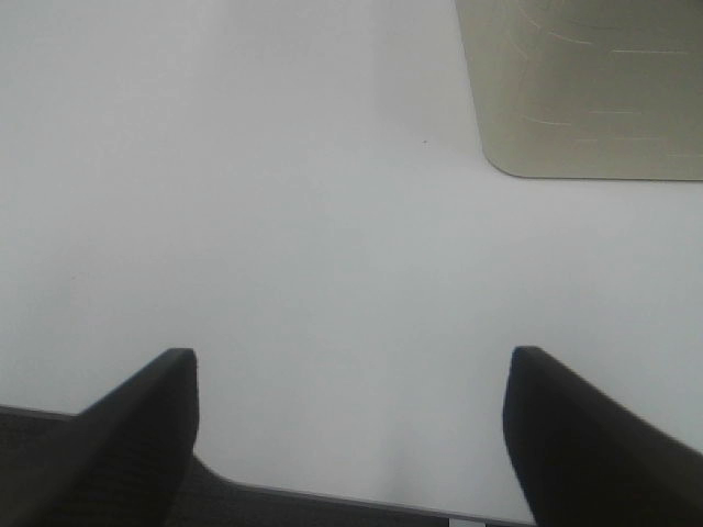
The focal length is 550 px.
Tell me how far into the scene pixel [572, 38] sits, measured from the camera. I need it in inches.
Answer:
Around 12.1 in.
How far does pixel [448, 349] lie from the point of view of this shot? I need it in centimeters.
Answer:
Somewhere near 34.5 cm.
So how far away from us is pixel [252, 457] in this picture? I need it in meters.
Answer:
Pixel [252, 457] sits about 0.310 m away.
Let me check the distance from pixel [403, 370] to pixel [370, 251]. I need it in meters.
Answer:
Straight line: 0.087 m.
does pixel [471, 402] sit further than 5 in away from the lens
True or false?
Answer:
True
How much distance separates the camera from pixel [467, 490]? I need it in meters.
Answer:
Estimated at 0.302 m.
